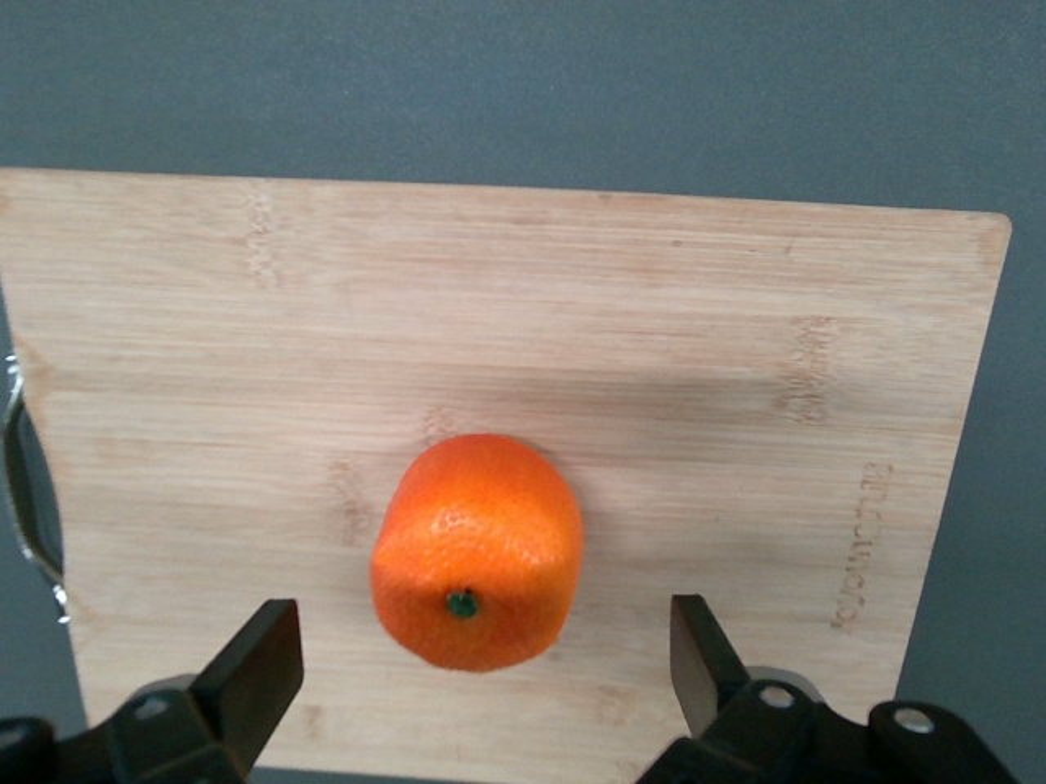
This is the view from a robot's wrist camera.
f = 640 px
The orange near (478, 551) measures 2.3 inches across.
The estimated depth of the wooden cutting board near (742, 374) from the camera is 8.3 inches.
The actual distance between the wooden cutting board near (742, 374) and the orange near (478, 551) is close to 4.2 inches.
